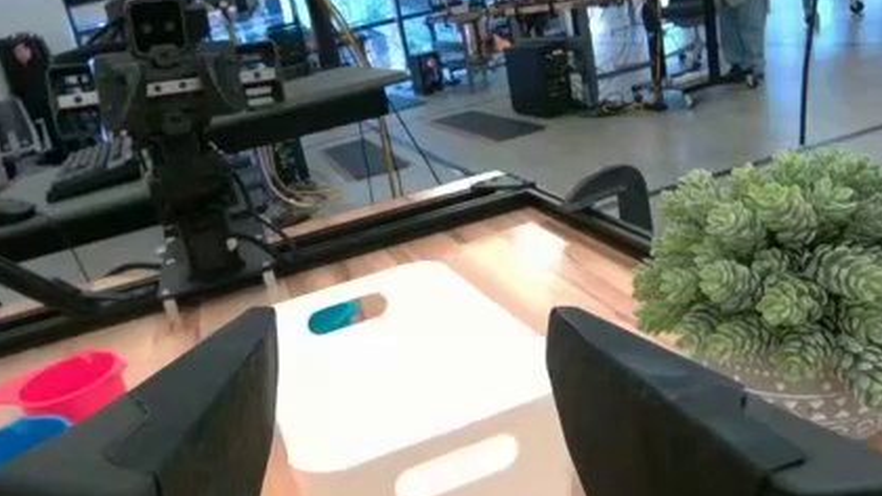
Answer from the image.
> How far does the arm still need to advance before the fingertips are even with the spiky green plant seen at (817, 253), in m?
0.186 meters
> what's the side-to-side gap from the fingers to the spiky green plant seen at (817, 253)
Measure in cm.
19.8 centimeters to the right
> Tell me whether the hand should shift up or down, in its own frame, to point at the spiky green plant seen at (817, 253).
down
